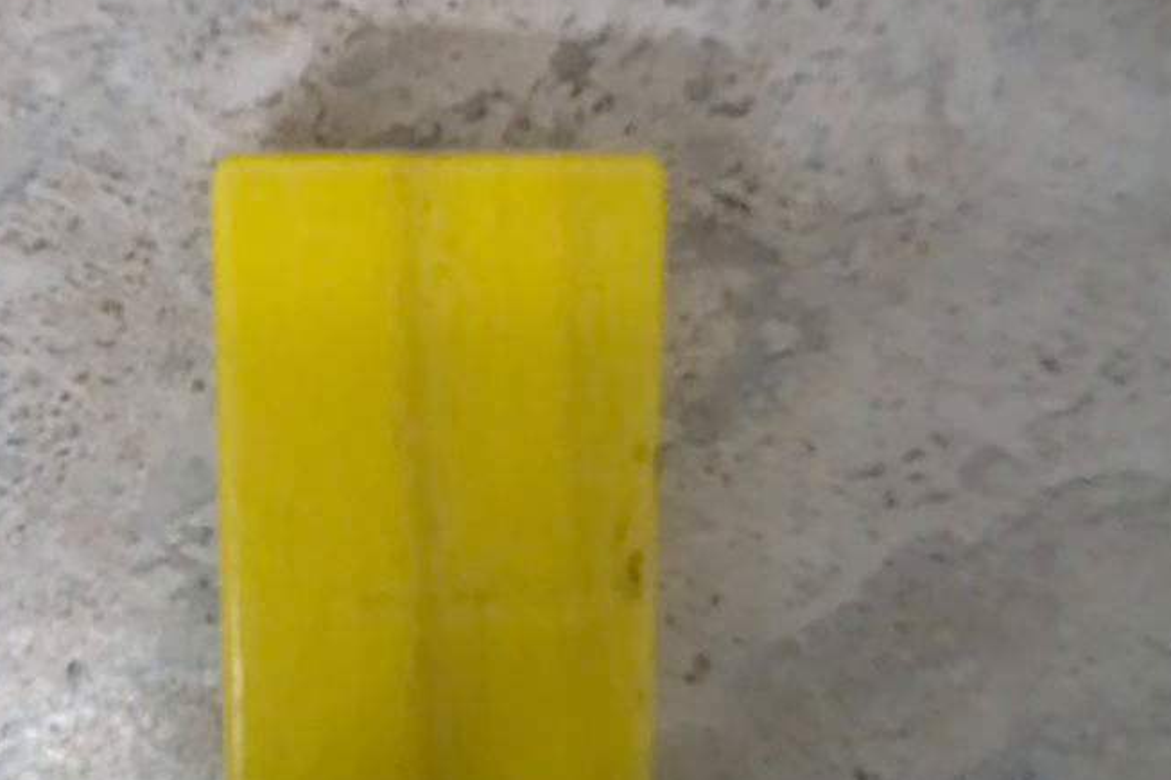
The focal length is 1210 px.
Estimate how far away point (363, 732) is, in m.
0.08
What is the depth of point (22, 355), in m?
0.10
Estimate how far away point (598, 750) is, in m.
0.08
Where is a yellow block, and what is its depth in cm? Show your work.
Position in the image: (495, 590)
Edges: (228, 737), (650, 737)
Apparent size = 650 - 228 = 422 px
Physical size: about 2.8 cm
Depth = focal length * physical size / apparent size = 1210 * 2.8 / 422 = 8.0 cm
